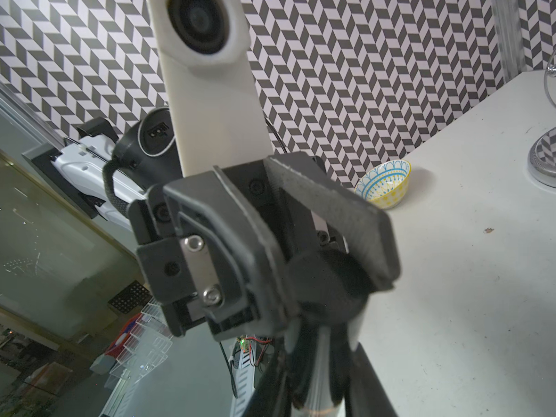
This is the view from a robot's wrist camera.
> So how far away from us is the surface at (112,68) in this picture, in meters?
Estimated at 0.526 m.
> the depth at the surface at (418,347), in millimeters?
Roughly 246 mm.
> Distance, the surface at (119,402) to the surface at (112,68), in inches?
Close to 26.8 in.
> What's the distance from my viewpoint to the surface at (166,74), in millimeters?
The surface at (166,74) sits about 109 mm away.
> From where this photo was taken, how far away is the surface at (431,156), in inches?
It's about 20.2 in away.
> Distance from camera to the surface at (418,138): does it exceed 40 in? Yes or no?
No.
